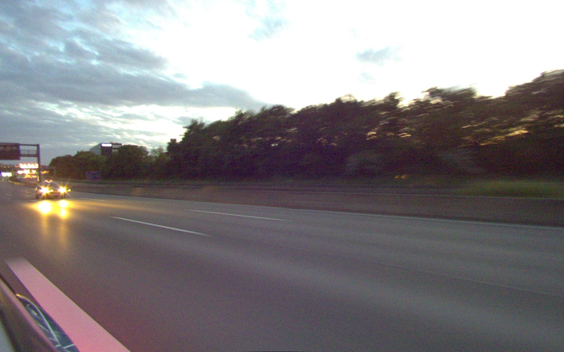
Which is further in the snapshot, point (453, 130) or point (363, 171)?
point (363, 171)

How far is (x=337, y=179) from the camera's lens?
4160 cm

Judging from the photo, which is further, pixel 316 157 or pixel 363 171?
pixel 316 157

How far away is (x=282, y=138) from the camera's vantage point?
58181 mm

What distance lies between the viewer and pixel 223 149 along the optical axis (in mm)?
71320

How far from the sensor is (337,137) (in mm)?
44896

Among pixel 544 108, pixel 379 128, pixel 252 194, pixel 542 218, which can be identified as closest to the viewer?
pixel 542 218

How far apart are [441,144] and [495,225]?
28034mm

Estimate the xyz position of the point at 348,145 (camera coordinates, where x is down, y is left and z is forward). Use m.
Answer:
(-4.06, -10.25, 42.23)

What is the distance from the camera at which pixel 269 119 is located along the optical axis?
5766 cm

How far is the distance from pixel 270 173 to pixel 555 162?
37273 mm

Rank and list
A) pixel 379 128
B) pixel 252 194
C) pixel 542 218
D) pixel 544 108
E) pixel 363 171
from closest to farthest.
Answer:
pixel 542 218, pixel 252 194, pixel 544 108, pixel 363 171, pixel 379 128

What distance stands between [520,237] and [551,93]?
1308 inches

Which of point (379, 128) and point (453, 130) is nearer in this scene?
point (453, 130)

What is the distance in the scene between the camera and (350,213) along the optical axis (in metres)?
12.9

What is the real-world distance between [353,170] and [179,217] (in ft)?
105

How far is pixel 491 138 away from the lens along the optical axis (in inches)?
1259

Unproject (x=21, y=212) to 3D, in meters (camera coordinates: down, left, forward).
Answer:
(1.83, 12.69, 14.53)

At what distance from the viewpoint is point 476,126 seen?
34.4 m

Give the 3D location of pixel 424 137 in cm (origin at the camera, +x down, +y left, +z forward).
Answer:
(-445, -1787, 3579)

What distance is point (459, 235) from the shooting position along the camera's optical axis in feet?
24.7

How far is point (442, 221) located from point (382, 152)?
3050 cm

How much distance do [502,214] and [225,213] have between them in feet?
34.6
